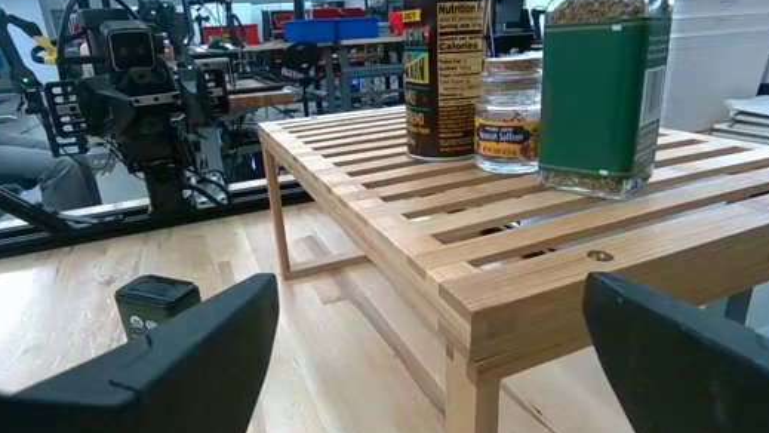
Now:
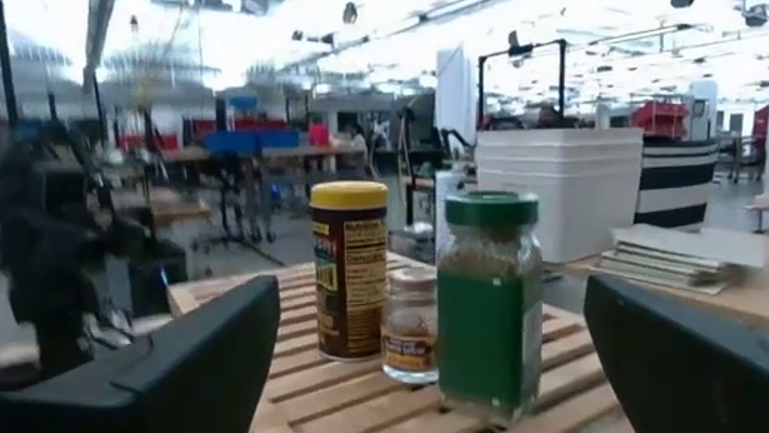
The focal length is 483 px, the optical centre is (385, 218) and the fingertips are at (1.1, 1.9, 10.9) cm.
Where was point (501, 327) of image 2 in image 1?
[618, 82]
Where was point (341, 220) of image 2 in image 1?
[434, 1]
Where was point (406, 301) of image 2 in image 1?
[505, 82]
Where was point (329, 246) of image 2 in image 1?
[421, 34]
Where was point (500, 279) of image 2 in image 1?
[621, 24]
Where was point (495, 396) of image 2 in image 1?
[603, 168]
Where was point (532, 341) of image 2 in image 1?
[651, 108]
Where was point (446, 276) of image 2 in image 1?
[556, 32]
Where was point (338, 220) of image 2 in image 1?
[431, 1]
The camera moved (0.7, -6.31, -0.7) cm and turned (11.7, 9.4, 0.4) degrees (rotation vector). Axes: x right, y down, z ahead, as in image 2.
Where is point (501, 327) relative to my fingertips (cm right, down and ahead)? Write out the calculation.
In image 1: (618, 82)
Lens distortion: small
With the camera's turn undone = (618, 82) rotated by (-11.7, -9.4, -0.4) degrees = (520, 188)
Shift in y = 188 − 327 = -139 px
Pixels from centre = 188 − 218 = -30 px
Depth = (focal length × move down − pixels from centre × move ahead) / shift = (483 × (-6.31) − (-30) × (-0.7)) / (-139) = (-3047.73 − 21) / (-139) = -3068.73 / (-139) = 22.1 cm
Right of the camera = (x − centre x) × depth / focal length = (501 − 385) × 22.1 / 483 = 5.3 cm
Down from the camera = (y − centre y) × depth / focal length = (327 − 218) × 22.1 / 483 = 5.0 cm
From the fingertips = (right, down, depth) − fingertips = (5.3, 5.0, 22.1) − (1.1, 1.9, 10.9) = (4.2, 3.1, 11.2) cm
Between the fingers? no
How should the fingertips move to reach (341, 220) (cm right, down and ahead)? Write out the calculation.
In image 1: (434, 1)
Lens distortion: small
With the camera's turn undone = (434, 1) rotated by (-11.7, -9.4, -0.4) degrees = (353, 112)
Shift in y = 112 − 220 = -108 px
Pixels from centre = 112 − 218 = -106 px
Depth = (focal length × move down − pixels from centre × move ahead) / shift = (483 × (-6.31) − (-106) × (-0.7)) / (-108) = (-3047.73 − 74.2) / (-108) = -3121.93 / (-108) = 28.9 cm
Right of the camera = (x − centre x) × depth / focal length = (341 − 385) × 28.9 / 483 = -2.6 cm
Down from the camera = (y − centre y) × depth / focal length = (220 − 218) × 28.9 / 483 = 0.1 cm
From the fingertips = (right, down, depth) − fingertips = (-2.6, 0.1, 28.9) − (1.1, 1.9, 10.9) = (-3.7, -1.8, 18.0) cm
Between the fingers? no
